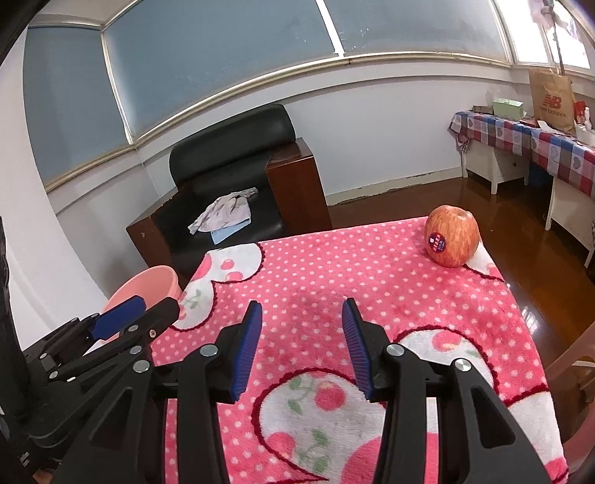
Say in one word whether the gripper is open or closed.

Open

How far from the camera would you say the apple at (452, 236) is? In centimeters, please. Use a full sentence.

The camera is separated from the apple at (452, 236) by 24.2 centimetres.

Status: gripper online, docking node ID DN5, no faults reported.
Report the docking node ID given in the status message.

Docking node DN5

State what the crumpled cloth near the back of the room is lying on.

The crumpled cloth is lying on the black armchair.

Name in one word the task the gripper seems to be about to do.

Grasping

